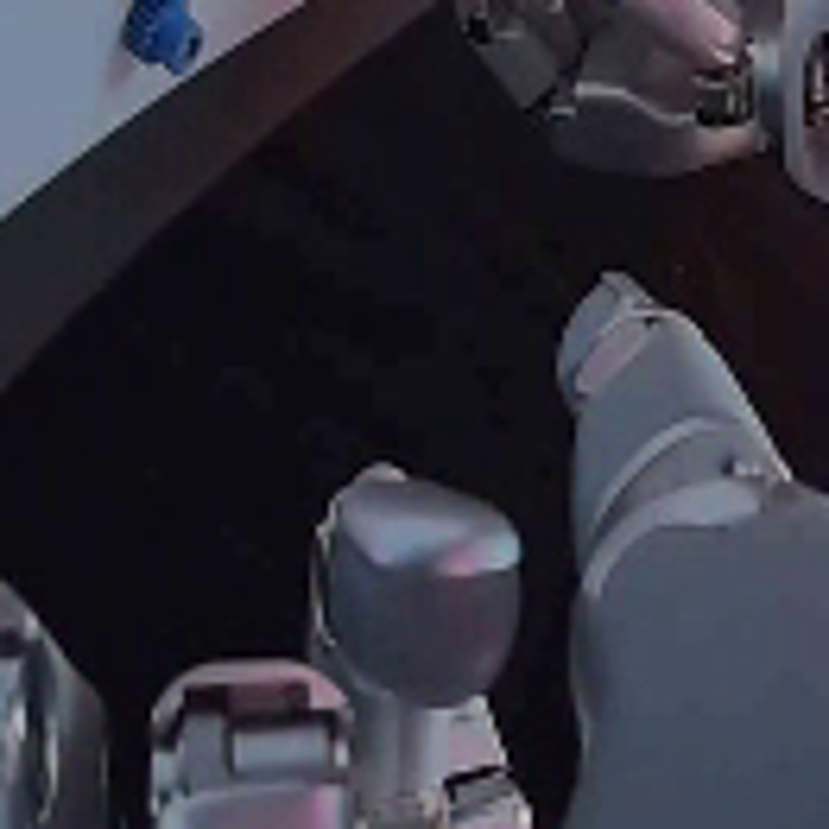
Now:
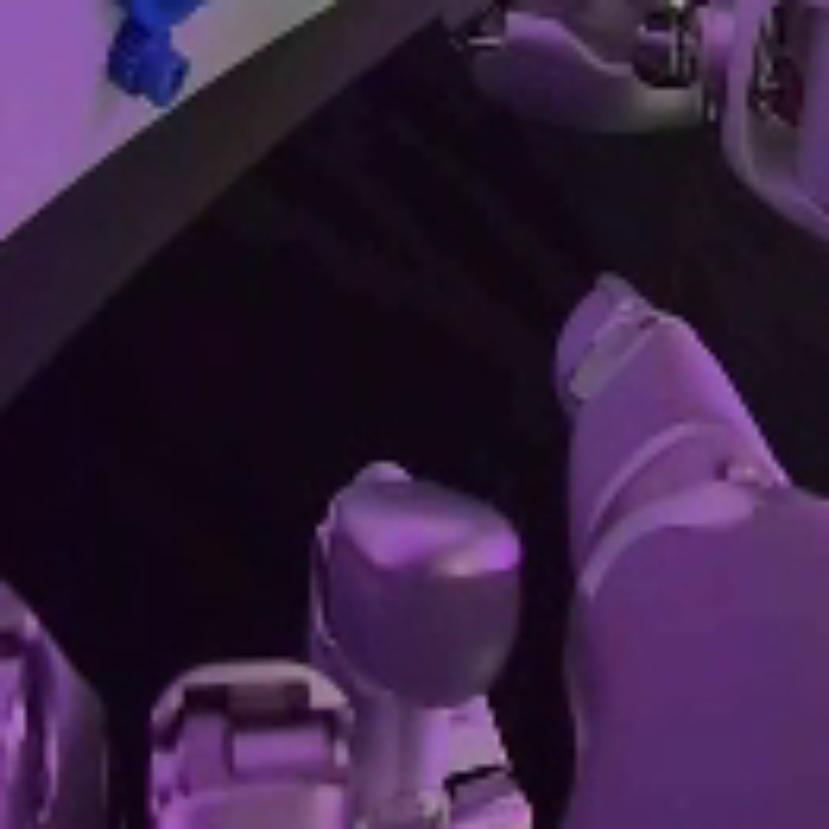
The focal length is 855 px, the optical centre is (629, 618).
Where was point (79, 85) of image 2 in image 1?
[95, 52]
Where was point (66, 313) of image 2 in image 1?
[78, 281]
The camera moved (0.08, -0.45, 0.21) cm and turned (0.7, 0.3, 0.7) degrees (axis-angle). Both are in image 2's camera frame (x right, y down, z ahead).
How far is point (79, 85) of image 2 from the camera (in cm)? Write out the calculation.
In image 1: (95, 52)
Lens distortion: too large to triangulate
Estimated depth ≈ 21.5 cm
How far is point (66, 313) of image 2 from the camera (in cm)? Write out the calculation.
In image 1: (78, 281)
Lens distortion: too large to triangulate
Estimated depth ≈ 30.8 cm
